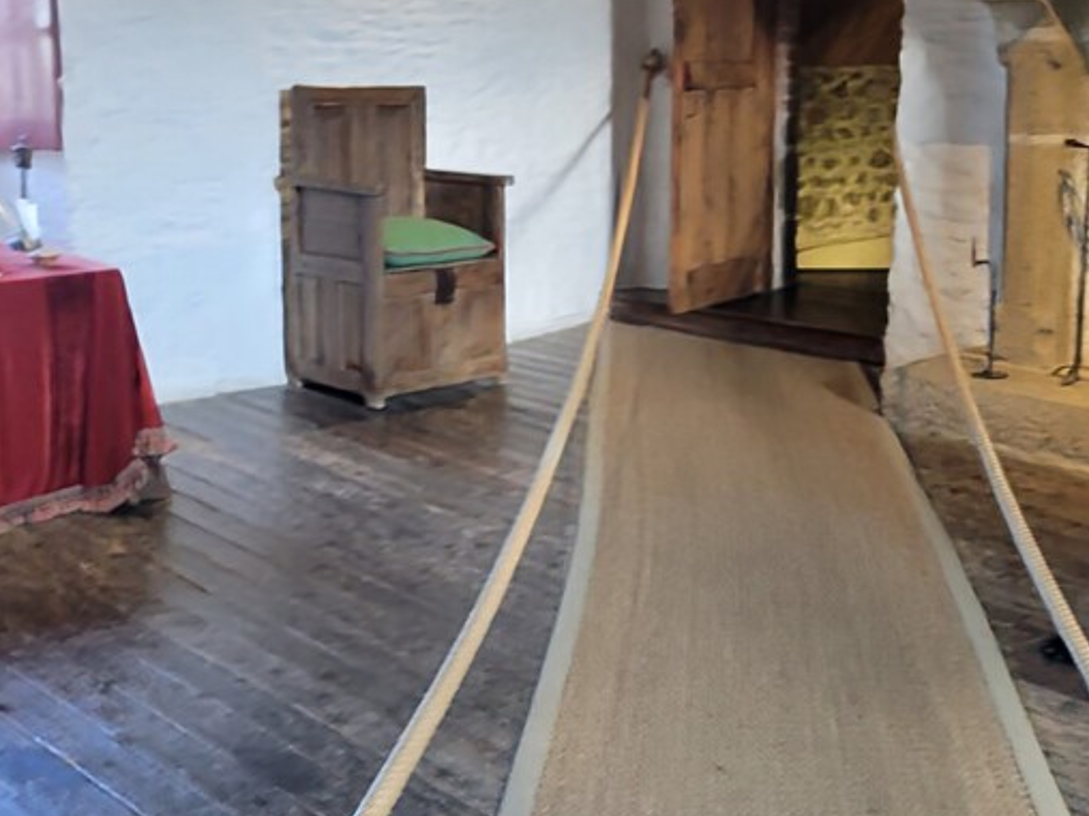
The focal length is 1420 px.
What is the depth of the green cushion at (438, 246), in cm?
490.6
